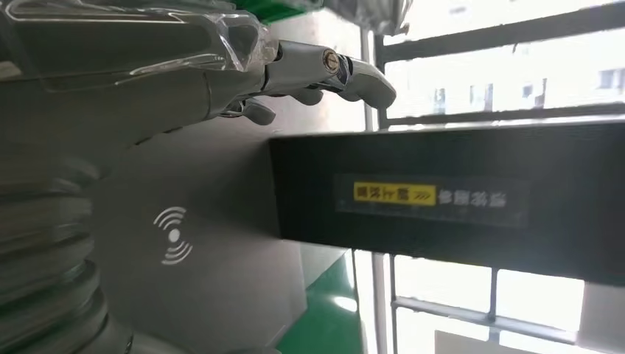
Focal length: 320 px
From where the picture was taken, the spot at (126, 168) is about 10 inches away.
